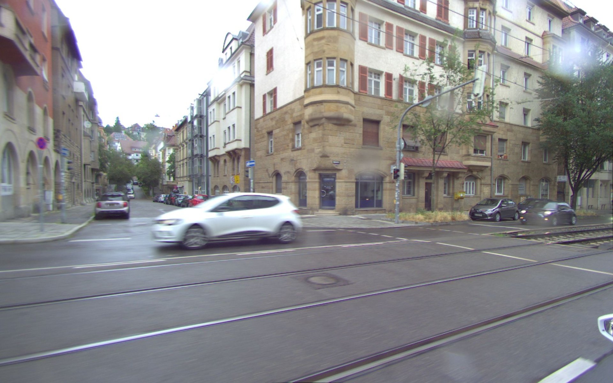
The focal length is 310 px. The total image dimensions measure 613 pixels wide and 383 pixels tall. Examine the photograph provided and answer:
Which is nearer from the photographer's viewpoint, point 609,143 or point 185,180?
point 609,143

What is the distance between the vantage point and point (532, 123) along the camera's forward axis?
3150cm

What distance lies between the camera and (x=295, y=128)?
2224 cm

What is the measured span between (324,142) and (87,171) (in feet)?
151

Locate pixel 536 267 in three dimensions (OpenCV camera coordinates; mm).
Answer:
(4670, 1449, 6437)

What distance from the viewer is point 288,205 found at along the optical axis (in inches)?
369

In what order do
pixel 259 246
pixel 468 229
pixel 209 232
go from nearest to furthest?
pixel 209 232 < pixel 259 246 < pixel 468 229

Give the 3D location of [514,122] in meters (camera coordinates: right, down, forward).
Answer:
(19.48, -6.51, 29.77)

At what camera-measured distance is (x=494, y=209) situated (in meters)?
20.3

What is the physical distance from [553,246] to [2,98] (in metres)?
23.4

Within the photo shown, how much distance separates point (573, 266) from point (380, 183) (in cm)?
1544

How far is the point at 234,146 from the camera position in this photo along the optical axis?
3182cm

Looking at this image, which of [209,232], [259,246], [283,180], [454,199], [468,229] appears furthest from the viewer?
[454,199]

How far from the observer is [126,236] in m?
9.24

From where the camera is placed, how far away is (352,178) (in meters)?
20.0

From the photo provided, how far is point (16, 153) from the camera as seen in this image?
628 inches

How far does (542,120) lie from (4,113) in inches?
1451

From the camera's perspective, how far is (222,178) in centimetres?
3786

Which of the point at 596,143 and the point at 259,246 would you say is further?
the point at 596,143

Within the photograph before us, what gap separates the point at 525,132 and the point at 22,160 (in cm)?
3962

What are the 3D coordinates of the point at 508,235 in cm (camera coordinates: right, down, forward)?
(720, 143, 1132)

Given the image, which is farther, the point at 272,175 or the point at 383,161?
the point at 272,175

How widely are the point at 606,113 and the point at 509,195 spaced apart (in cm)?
912
